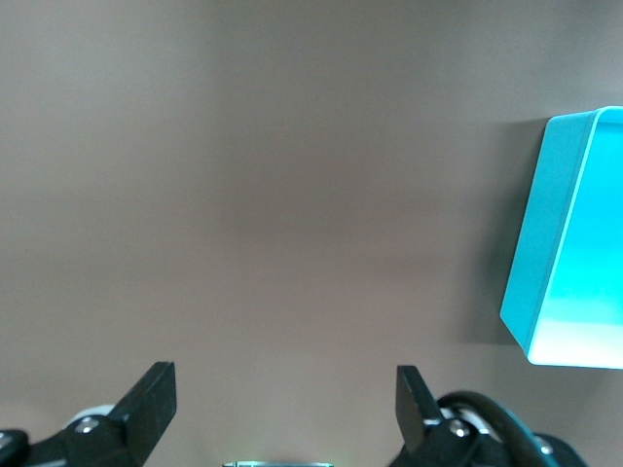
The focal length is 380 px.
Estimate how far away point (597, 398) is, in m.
0.623
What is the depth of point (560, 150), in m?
0.463
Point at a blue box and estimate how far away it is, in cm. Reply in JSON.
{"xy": [561, 311], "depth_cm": 57.7}
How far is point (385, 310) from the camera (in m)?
0.571
